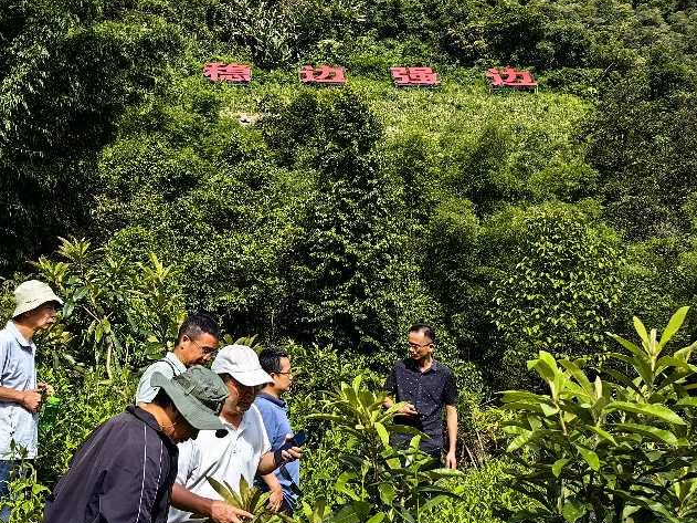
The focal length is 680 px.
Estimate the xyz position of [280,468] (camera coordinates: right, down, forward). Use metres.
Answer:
(-0.34, 1.01, 3.31)

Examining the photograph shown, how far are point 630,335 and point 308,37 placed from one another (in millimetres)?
37019

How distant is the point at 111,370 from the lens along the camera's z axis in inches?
173

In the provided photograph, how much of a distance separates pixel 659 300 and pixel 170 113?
841 inches

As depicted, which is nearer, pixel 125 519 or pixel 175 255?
pixel 125 519

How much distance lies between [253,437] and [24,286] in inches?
54.7

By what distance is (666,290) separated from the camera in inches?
728

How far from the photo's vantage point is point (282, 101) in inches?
1373

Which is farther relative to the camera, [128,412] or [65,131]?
[65,131]

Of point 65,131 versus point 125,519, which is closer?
point 125,519

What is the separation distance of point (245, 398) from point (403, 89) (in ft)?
142

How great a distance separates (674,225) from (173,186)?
55.5 ft

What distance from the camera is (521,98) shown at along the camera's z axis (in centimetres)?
4371

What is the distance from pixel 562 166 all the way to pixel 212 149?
45.5 ft

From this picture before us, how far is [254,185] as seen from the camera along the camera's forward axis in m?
24.2

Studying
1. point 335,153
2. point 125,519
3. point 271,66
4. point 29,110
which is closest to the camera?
point 125,519

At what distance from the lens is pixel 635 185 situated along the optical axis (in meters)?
25.3

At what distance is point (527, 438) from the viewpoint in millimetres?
1743

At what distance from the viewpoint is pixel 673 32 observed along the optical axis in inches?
2533

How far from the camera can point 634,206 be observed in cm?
2431

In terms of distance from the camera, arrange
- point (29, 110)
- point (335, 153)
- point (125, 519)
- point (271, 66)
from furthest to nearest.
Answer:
1. point (271, 66)
2. point (335, 153)
3. point (29, 110)
4. point (125, 519)

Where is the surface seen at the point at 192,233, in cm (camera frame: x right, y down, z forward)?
(-436, -77, 1878)

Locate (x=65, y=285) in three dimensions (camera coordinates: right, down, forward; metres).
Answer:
(-2.20, 0.19, 5.17)
